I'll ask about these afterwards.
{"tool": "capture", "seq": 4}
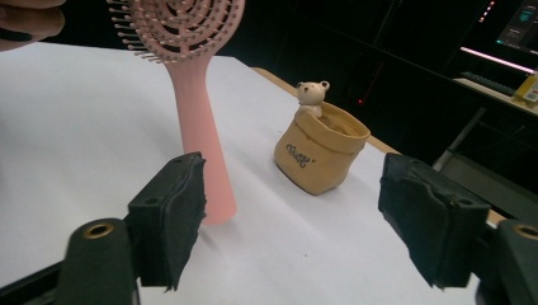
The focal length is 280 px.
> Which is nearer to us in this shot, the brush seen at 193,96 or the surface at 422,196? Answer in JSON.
{"result": "surface at 422,196"}
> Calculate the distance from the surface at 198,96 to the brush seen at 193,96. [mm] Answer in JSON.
{"result_mm": 3}
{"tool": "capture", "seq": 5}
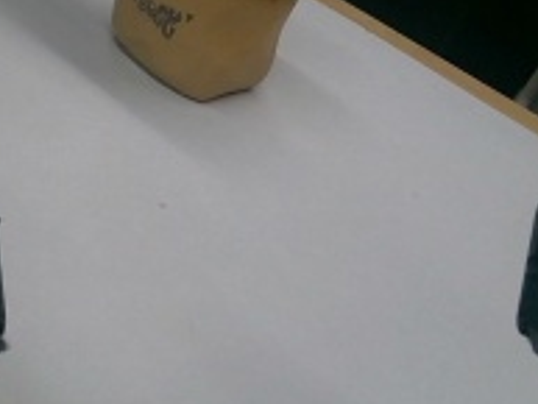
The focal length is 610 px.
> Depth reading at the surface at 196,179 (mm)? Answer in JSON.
{"result_mm": 245}
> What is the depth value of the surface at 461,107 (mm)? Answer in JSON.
{"result_mm": 405}
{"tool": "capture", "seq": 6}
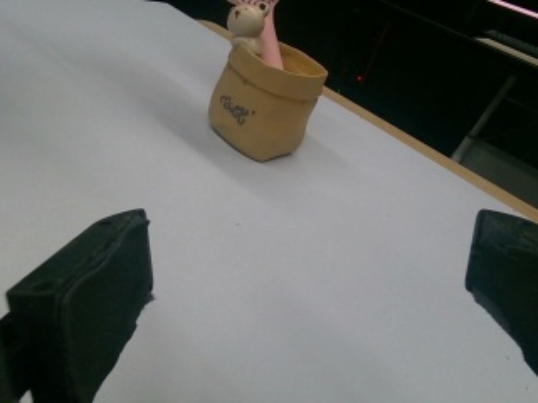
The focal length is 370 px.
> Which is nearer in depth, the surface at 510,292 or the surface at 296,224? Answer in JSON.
{"result": "surface at 510,292"}
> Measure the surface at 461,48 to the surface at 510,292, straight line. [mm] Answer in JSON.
{"result_mm": 1106}
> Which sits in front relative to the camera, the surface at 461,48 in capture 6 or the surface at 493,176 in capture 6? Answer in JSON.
{"result": "surface at 461,48 in capture 6"}
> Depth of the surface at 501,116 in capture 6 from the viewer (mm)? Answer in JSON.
{"result_mm": 1433}
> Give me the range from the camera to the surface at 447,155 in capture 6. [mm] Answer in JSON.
{"result_mm": 1584}
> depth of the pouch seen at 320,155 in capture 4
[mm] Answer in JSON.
{"result_mm": 270}
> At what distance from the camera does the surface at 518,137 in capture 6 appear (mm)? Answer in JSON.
{"result_mm": 1423}
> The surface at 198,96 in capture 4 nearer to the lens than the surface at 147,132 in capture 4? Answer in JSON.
{"result": true}
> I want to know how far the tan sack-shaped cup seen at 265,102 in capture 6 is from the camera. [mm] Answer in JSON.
{"result_mm": 270}
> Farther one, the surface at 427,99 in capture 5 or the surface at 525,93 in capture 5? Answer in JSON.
{"result": "surface at 525,93 in capture 5"}
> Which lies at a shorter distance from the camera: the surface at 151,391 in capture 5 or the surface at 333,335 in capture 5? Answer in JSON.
{"result": "surface at 151,391 in capture 5"}
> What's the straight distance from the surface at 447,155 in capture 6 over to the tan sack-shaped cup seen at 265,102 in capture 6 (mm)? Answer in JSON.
{"result_mm": 1540}
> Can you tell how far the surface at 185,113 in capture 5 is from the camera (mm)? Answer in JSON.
{"result_mm": 280}
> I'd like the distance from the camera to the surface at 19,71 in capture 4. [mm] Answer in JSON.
{"result_mm": 317}
